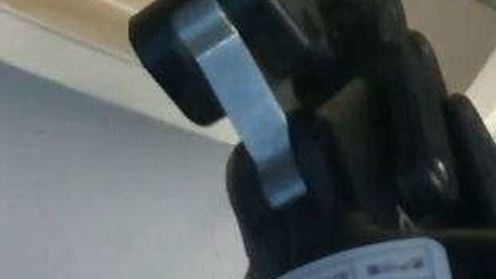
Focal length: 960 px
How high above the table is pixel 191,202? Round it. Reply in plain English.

Its height is 0 cm.

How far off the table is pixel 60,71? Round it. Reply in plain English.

Its height is 14 cm.

